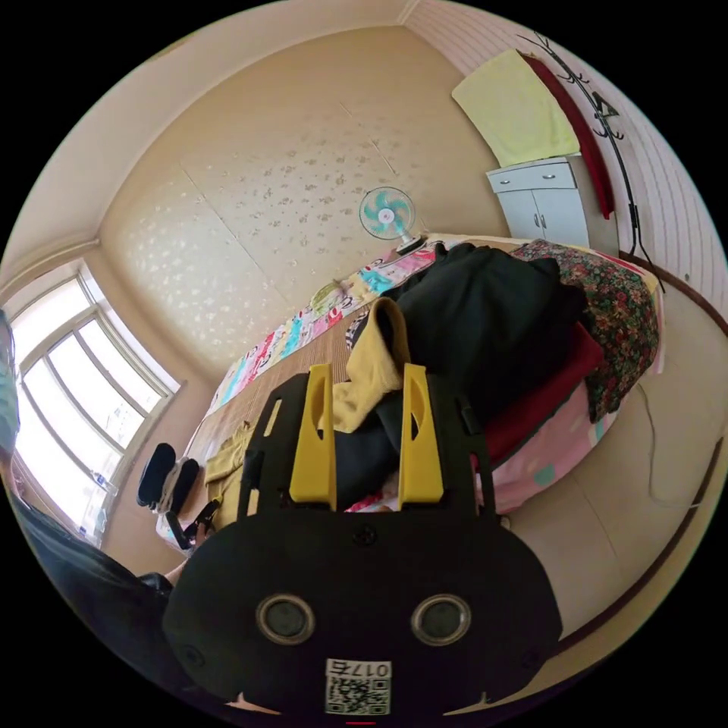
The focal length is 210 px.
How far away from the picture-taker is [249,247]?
1.500m

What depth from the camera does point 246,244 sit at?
4.861 ft

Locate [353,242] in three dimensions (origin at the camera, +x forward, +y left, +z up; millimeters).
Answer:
(1586, 92, 1083)

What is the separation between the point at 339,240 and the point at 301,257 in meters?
0.353

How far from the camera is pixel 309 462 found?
2.68 inches

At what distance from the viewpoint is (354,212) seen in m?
1.452

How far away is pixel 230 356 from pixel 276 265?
1.115 m

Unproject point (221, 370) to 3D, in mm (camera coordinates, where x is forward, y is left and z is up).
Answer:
(2132, 1637, 19)

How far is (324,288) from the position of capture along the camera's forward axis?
1.593 m

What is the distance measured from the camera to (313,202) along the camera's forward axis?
137.3cm

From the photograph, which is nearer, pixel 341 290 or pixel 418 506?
pixel 418 506

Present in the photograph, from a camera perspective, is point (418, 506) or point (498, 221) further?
point (498, 221)

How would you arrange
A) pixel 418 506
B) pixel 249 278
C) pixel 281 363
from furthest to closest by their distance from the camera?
1. pixel 249 278
2. pixel 281 363
3. pixel 418 506

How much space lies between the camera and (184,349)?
1.926m

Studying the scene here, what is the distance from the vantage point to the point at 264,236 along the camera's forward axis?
4.836 ft

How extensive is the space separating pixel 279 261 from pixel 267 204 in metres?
0.516

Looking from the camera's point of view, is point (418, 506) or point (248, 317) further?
point (248, 317)

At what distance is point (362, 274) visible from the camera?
1.586 meters

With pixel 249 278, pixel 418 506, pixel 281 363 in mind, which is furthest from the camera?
pixel 249 278

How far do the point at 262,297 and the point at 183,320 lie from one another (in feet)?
3.294

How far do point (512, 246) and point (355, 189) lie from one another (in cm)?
139.8

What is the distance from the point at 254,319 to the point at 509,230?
265.8 cm

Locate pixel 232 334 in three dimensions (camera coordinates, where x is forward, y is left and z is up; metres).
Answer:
(1.918, 1.348, 0.389)
